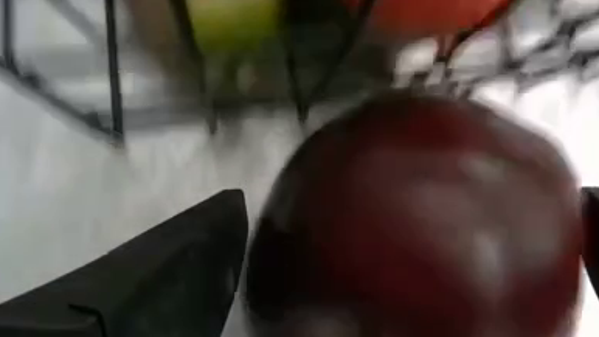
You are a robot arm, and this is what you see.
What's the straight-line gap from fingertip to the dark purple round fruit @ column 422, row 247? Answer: 2.4 centimeters
